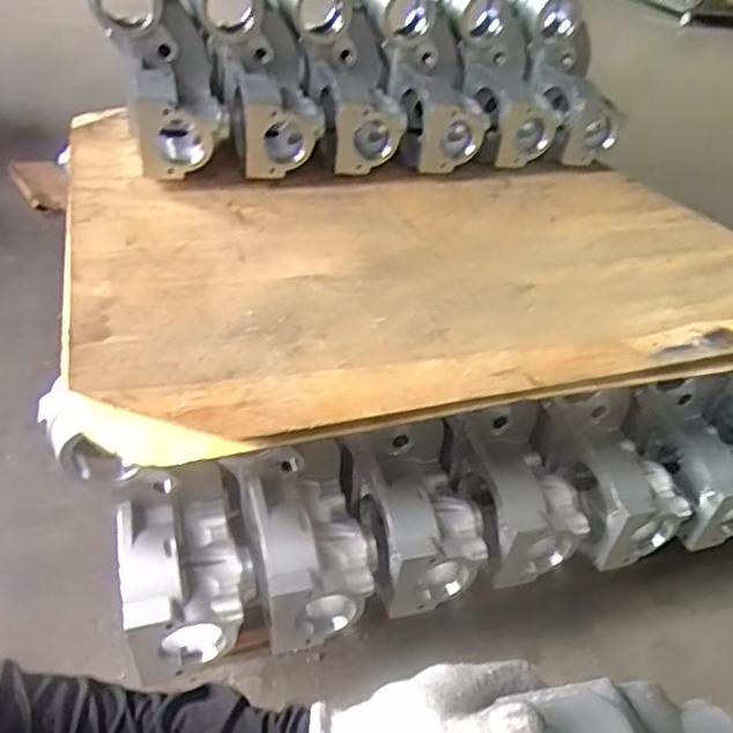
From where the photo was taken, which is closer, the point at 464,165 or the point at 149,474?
the point at 149,474

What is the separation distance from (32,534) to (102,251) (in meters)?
0.545

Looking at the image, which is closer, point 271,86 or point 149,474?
point 149,474

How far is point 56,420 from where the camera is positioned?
0.757 m

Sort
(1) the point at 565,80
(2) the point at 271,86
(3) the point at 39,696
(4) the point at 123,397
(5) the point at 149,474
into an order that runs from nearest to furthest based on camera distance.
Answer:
(3) the point at 39,696, (4) the point at 123,397, (5) the point at 149,474, (2) the point at 271,86, (1) the point at 565,80

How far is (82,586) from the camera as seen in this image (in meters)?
1.132

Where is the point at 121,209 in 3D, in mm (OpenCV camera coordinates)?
(-389, -249, 1070)

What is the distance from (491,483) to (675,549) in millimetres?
516

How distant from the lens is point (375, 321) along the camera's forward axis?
34.36 inches

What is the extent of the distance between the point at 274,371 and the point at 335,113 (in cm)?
51.2

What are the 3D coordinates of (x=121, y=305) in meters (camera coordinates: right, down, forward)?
(-0.313, -0.078, 0.860)

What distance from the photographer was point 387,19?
1.091 metres

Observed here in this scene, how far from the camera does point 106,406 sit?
727mm

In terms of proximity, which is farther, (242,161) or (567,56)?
(567,56)

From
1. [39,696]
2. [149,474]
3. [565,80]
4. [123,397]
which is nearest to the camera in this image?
[39,696]

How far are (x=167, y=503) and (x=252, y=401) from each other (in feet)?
0.780

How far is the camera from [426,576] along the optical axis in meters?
0.889

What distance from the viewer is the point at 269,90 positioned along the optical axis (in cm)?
104.1

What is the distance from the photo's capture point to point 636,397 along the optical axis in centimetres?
102.2

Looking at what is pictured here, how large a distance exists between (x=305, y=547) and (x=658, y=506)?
49.3 cm

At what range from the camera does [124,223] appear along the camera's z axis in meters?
1.026

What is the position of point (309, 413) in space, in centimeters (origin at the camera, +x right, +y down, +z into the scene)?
(-6.1, 5.0, 71.6)

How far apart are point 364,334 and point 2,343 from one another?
1.125 m
